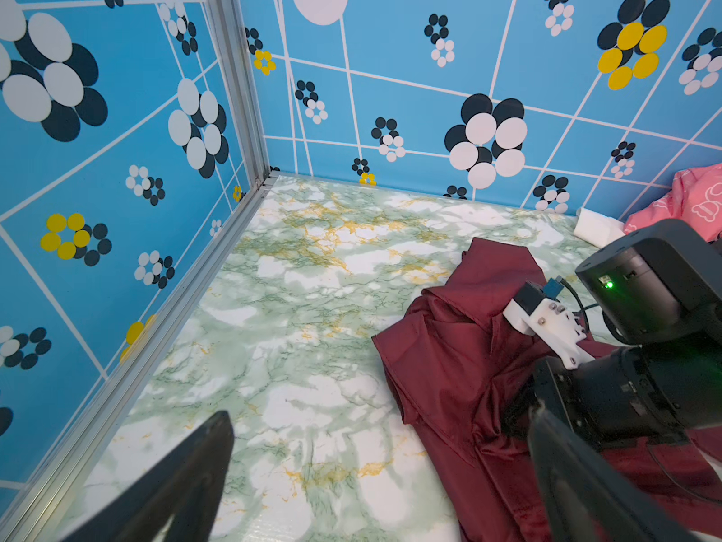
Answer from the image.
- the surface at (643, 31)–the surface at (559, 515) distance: 64 centimeters.
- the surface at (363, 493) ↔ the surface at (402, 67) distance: 56 centimeters.
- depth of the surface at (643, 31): 42 centimeters.
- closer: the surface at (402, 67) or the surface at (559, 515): The surface at (559, 515).
